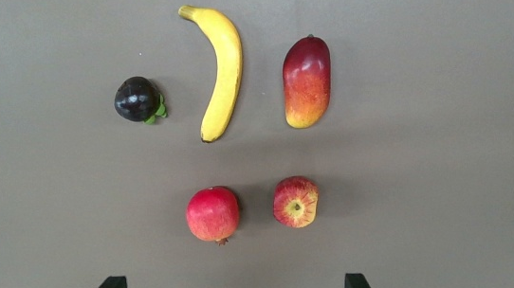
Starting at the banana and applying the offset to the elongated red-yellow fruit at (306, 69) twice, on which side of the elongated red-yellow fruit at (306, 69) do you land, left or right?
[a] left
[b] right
b
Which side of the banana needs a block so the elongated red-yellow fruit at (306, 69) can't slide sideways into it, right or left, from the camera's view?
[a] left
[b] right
b
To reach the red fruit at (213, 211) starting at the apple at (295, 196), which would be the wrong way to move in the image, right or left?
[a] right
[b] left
a
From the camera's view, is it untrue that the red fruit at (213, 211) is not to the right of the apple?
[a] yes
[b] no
b
